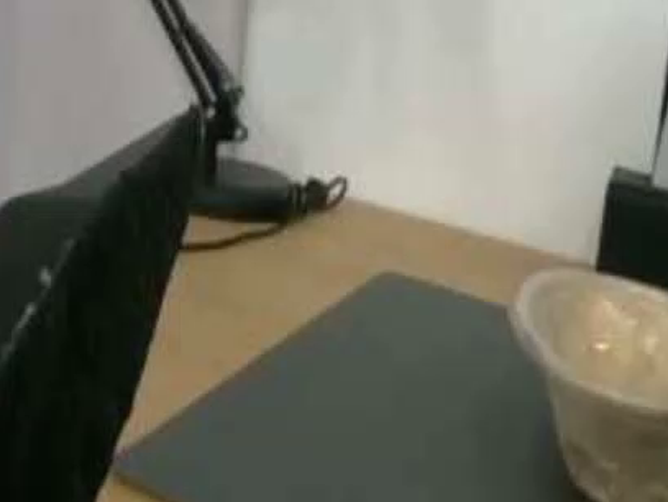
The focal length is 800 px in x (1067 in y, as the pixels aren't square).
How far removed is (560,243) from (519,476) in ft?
1.620

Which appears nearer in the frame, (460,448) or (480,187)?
(460,448)

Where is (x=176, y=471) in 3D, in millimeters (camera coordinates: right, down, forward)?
(-77, 82, 423)

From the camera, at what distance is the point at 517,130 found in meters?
0.911

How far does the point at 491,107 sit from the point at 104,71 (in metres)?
0.518

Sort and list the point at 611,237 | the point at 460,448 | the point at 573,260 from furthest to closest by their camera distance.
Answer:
the point at 573,260 > the point at 611,237 > the point at 460,448

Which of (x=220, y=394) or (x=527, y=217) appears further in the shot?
(x=527, y=217)

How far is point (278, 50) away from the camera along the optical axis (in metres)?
1.016

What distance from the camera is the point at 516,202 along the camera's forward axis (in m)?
0.921

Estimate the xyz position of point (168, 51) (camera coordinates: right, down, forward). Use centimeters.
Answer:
(-21.0, -19.5, 105.5)

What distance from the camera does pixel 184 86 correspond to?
105.3cm

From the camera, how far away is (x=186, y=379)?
20.41 inches

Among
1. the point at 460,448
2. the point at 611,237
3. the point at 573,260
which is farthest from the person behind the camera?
the point at 573,260

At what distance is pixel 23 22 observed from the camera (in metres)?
1.128

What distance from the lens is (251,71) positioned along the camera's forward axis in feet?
3.388

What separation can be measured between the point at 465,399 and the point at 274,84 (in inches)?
22.35

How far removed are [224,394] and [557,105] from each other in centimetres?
54.0

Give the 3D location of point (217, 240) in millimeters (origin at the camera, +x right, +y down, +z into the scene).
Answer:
(-106, -9, 774)

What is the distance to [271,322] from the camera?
2.006ft

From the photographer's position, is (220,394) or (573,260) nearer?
(220,394)

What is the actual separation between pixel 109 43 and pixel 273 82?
231 millimetres

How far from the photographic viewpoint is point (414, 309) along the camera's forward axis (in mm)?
661

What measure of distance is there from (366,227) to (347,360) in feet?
1.099
